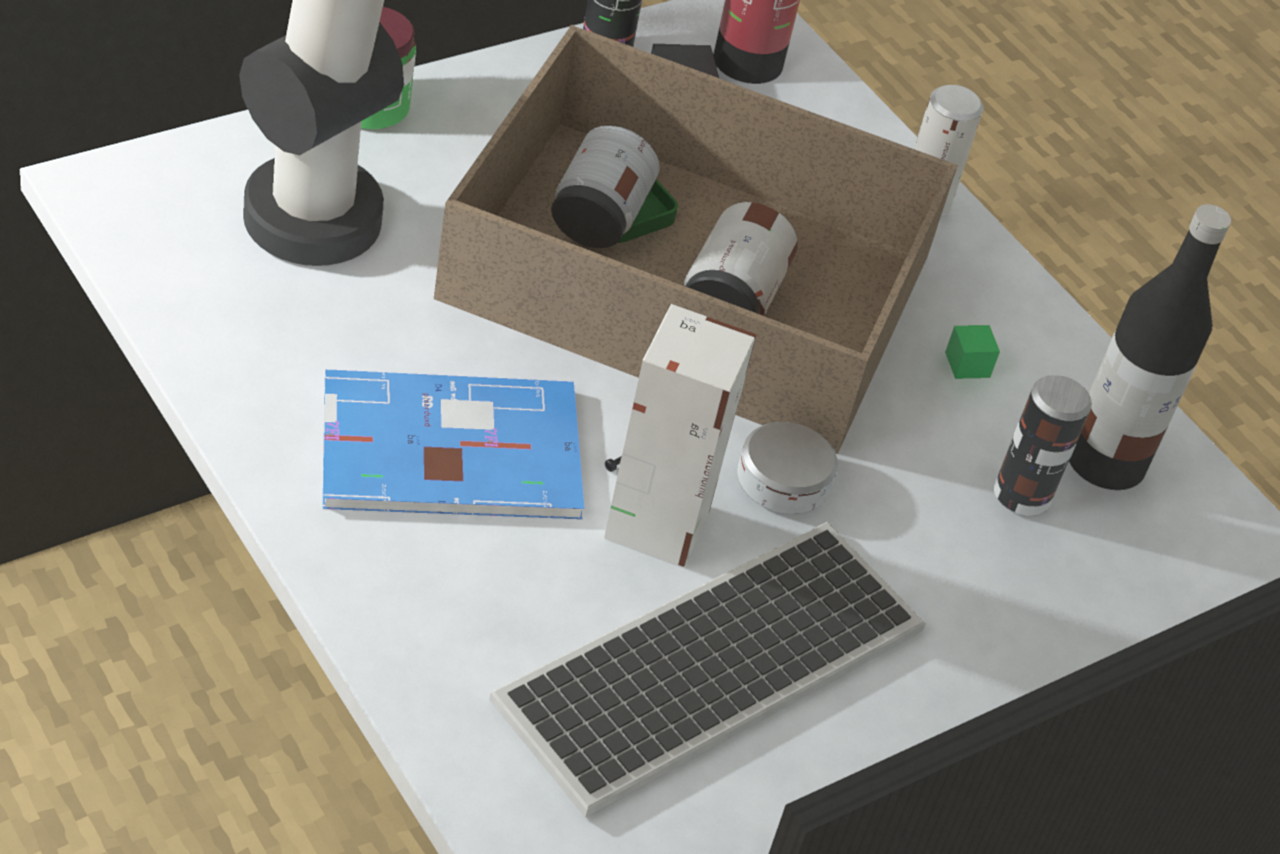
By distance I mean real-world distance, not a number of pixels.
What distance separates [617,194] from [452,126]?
0.249 metres

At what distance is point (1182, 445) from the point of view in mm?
2196

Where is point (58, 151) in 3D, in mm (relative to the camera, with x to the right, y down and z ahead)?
(-630, -298, 2550)

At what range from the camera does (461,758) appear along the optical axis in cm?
183.2

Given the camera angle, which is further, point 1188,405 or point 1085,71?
point 1085,71

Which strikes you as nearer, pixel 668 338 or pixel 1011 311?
pixel 668 338

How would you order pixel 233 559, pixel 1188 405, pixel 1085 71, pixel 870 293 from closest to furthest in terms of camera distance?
1. pixel 870 293
2. pixel 233 559
3. pixel 1188 405
4. pixel 1085 71

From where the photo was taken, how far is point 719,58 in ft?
8.108

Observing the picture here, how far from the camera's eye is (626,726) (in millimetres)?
1860

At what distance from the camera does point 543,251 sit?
208.6 cm

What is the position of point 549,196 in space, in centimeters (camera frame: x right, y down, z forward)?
(-8.8, -22.5, 229.5)

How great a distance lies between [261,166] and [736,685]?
0.701m

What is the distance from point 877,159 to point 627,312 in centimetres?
32.7

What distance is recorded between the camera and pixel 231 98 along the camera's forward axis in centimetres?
263.5

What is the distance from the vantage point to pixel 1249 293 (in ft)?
12.191

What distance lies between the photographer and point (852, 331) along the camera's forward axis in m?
2.229

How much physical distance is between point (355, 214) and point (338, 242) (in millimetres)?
39

